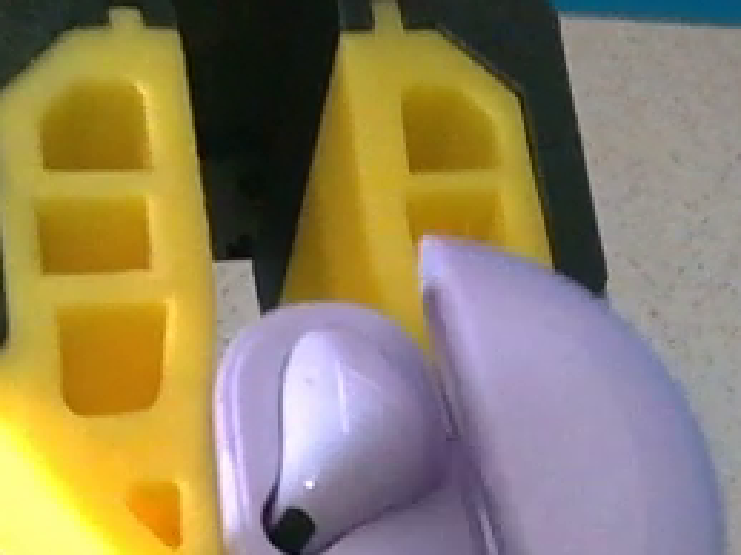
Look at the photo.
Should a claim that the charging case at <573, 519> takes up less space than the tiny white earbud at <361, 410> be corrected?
yes
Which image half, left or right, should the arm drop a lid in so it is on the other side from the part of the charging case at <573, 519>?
left
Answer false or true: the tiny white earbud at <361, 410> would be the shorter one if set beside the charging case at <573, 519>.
true
